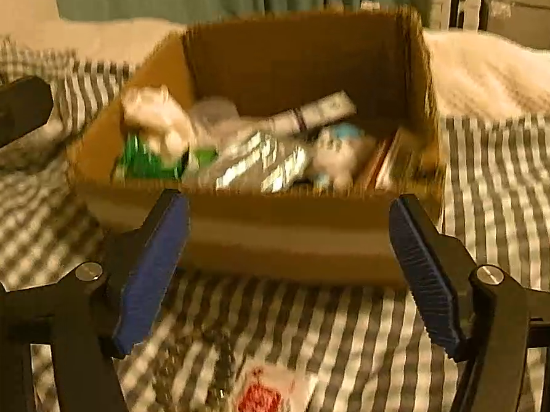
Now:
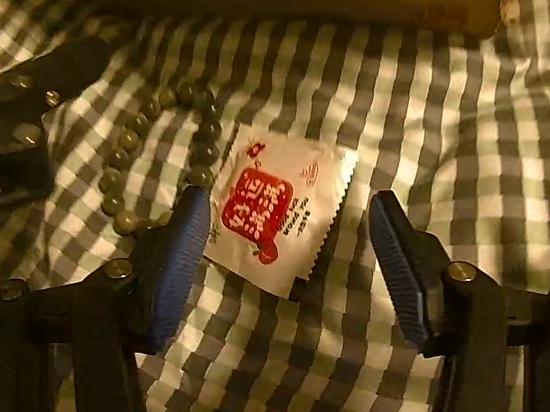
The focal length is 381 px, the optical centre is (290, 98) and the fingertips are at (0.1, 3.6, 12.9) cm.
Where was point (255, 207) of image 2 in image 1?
[258, 403]
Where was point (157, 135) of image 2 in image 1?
[191, 358]
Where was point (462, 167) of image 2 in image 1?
[381, 381]
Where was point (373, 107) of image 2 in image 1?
[330, 344]
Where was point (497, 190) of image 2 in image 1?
[399, 393]
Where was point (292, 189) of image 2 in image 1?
[280, 395]
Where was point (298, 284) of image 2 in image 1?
out of view
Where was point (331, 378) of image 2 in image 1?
out of view
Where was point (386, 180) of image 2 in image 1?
[335, 390]
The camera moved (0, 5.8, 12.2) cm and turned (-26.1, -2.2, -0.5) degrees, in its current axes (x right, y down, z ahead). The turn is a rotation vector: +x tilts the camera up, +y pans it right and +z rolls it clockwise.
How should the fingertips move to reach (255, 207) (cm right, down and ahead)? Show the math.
Match in image 1: (258, 403)
Lens distortion: too large to triangulate
Depth: about 14.8 cm
Right of the camera: about -1.4 cm
Down from the camera: about 4.4 cm
Offset = (right, down, depth) - fingertips = (-1.4, 4.4, 14.8) - (0.1, 3.6, 12.9) = (-1.5, 0.8, 1.9) cm
Would closing now pinch that exact spot? no
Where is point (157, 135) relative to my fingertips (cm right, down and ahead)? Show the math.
Match in image 1: (191, 358)
Lens distortion: too large to triangulate
Depth: about 18.8 cm
Right of the camera: about -6.9 cm
Down from the camera: about 1.9 cm
Offset = (right, down, depth) - fingertips = (-6.9, 1.9, 18.8) - (0.1, 3.6, 12.9) = (-7.0, -1.7, 5.9) cm
Would closing now pinch that exact spot? no
